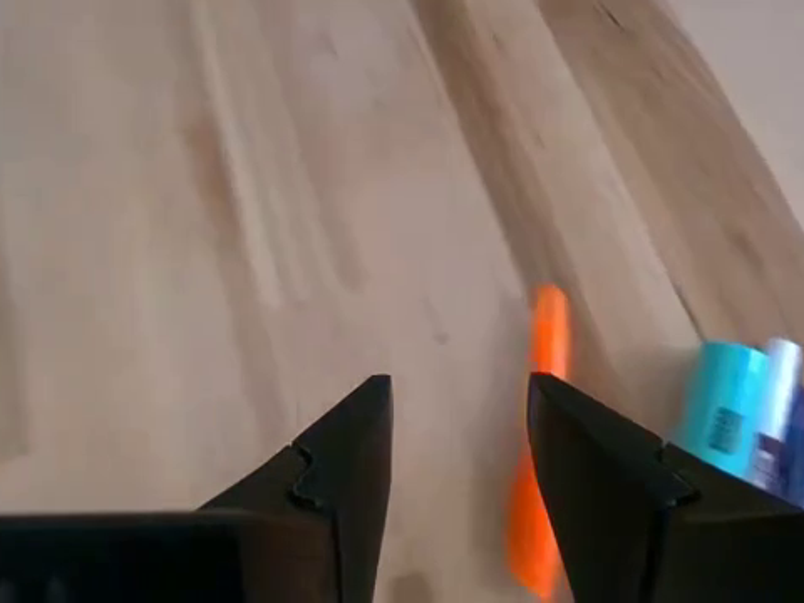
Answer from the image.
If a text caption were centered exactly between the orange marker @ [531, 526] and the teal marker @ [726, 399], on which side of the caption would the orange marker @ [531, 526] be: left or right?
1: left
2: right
1: left
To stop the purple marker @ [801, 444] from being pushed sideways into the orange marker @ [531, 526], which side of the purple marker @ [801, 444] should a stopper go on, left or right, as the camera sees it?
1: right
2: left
2: left
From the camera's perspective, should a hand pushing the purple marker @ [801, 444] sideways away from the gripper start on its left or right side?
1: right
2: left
2: left
